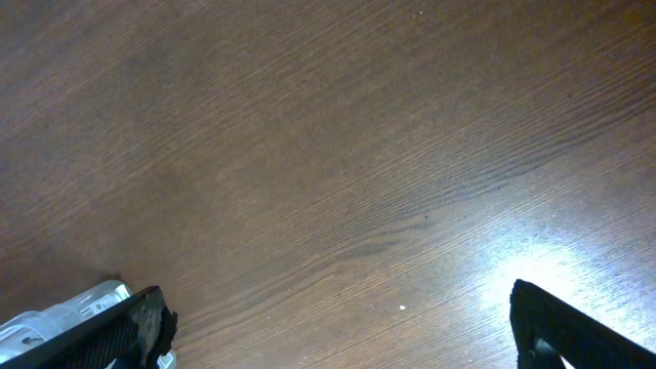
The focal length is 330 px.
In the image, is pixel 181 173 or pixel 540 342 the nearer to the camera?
pixel 540 342

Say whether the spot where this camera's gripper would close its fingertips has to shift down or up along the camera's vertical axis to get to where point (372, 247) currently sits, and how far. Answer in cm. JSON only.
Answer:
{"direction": "down", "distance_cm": 2.6}

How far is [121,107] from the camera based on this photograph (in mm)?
312

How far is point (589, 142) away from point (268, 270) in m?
0.314

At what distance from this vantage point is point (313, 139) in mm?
305

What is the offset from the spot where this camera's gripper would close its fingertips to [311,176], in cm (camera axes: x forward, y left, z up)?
(21.4, 1.3, 4.1)

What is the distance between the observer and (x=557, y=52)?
0.283 metres

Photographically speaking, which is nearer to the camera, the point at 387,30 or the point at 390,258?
the point at 387,30

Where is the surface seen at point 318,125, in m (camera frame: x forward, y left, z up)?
(0.303, 0.006, 0.052)

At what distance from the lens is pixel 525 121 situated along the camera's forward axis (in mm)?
291

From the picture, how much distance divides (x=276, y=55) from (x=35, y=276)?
33.2 cm

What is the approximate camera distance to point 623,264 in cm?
30.1

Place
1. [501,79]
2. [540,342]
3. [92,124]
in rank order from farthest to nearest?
[92,124], [501,79], [540,342]

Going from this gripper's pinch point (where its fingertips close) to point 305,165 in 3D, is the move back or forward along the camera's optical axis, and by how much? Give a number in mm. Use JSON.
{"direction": "forward", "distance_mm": 213}

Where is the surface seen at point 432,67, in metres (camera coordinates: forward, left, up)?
(0.291, -0.094, 0.102)

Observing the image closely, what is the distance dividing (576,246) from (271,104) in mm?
308

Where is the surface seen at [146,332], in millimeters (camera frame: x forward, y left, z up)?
(82, 44, -37)

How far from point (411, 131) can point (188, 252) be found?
242 mm

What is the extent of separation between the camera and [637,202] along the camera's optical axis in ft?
0.964

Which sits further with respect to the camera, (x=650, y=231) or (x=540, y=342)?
(x=650, y=231)

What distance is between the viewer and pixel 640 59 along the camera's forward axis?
0.280 metres

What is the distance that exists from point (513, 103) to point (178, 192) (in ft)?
1.039

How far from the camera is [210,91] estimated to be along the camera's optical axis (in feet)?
1.001

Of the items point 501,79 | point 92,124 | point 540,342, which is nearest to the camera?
point 540,342

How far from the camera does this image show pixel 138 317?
0.079 metres

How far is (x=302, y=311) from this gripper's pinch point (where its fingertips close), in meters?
0.249

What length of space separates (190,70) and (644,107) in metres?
0.401
